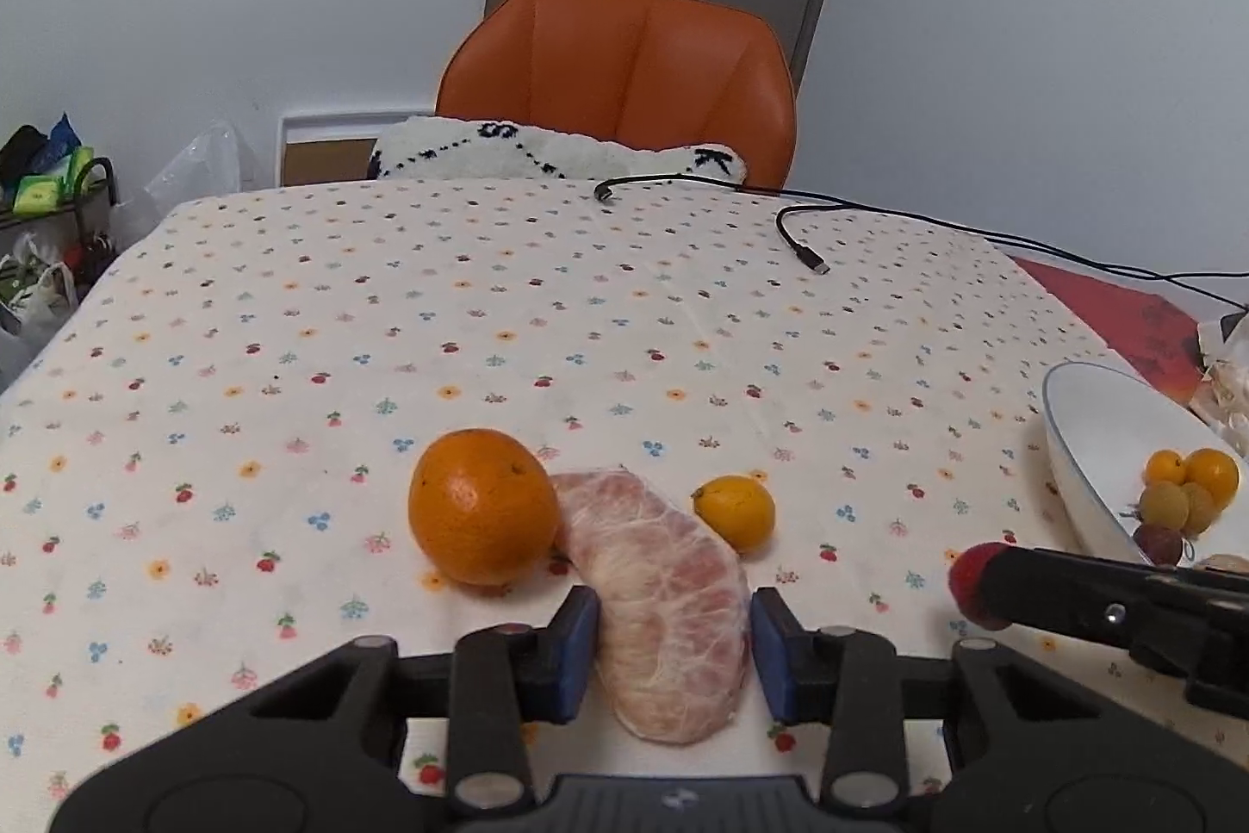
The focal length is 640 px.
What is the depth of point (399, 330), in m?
0.253
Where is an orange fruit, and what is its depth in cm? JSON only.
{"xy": [480, 500], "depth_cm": 15.2}
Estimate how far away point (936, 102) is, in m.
1.148
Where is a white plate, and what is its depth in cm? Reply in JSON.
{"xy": [1107, 422], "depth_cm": 29.5}
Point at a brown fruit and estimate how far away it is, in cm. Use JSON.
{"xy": [1165, 503], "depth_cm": 24.1}
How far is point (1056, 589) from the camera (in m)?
0.120
